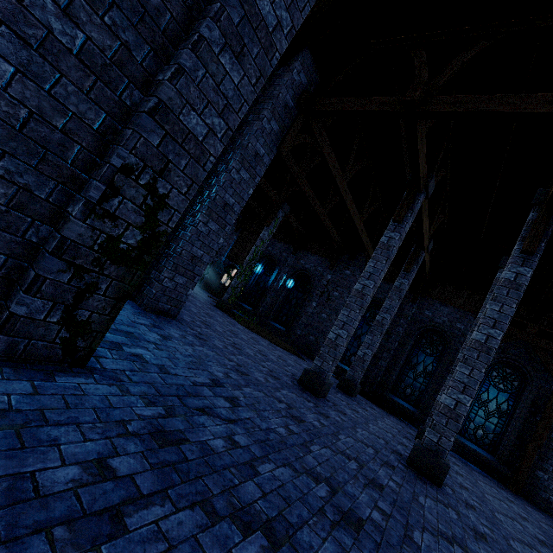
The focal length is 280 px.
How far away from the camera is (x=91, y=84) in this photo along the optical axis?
234 cm

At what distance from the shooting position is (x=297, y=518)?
2.48 metres

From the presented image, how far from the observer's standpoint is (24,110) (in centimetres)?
211

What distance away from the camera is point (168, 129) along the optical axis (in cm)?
265

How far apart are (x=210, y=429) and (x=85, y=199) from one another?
2.64 m

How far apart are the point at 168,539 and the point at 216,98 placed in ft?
12.0

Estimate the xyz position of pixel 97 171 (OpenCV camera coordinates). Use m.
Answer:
(-1.62, -0.95, 2.50)

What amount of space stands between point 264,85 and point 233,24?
5009 millimetres

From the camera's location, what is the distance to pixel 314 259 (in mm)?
18141

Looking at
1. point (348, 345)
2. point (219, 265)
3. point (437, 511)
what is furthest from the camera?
point (219, 265)

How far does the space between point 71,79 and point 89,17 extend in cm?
49

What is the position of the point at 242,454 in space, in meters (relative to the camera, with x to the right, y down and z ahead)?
(-0.37, 1.90, 2.96)

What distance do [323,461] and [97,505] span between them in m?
3.09

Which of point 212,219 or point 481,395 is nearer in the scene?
point 212,219

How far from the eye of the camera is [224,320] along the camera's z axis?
38.3ft

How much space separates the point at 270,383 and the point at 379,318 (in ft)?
21.9

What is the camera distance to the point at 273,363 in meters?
8.73

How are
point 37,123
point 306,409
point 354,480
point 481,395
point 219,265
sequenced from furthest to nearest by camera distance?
point 219,265 → point 481,395 → point 306,409 → point 354,480 → point 37,123

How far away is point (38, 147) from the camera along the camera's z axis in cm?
224

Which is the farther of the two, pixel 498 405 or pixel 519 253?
pixel 498 405

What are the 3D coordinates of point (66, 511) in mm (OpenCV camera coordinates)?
(-1148, 1285, 1515)

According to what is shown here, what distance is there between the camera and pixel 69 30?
7.00 feet

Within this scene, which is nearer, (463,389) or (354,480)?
(354,480)
